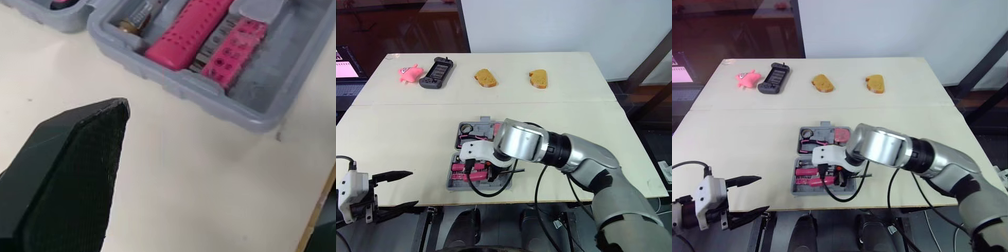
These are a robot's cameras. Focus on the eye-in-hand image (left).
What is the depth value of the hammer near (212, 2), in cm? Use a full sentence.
Measured from the camera, the hammer near (212, 2) is 23.8 cm away.

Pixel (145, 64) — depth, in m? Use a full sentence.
Relative to the camera, pixel (145, 64) sits at a depth of 0.220 m.

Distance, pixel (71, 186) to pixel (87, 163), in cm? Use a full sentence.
The distance of pixel (71, 186) from pixel (87, 163) is about 0.7 cm.

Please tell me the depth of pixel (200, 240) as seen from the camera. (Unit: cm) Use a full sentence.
The camera is separated from pixel (200, 240) by 19.6 cm.

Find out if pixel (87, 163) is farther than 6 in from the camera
no

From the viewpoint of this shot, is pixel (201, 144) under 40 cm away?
yes

